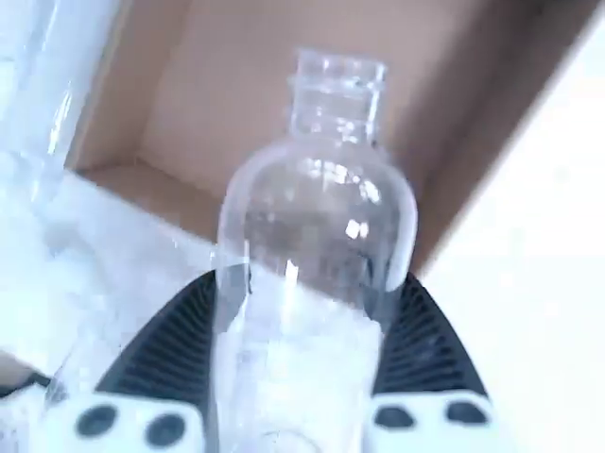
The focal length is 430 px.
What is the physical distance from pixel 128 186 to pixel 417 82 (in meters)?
0.148

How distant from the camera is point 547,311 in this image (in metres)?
0.235

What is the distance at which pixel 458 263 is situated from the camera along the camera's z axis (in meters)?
0.231

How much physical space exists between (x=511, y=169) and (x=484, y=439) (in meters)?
0.173

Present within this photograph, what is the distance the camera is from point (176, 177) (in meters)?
0.222

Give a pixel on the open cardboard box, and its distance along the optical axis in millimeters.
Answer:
(237, 105), 212 millimeters

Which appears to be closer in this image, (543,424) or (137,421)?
(137,421)

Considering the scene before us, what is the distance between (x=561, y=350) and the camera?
23.9 centimetres

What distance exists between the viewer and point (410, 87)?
8.29 inches

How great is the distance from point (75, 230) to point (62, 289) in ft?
0.116

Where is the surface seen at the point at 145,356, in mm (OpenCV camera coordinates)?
(-39, 31, 101)

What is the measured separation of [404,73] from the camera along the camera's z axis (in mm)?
209

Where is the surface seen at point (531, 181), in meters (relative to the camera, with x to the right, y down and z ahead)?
(0.113, -0.023, 0.220)

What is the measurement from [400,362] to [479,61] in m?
0.166

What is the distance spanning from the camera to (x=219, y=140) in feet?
0.711

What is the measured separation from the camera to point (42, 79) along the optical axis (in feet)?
0.688

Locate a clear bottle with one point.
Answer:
(317, 209)

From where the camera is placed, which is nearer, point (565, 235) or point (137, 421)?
point (137, 421)
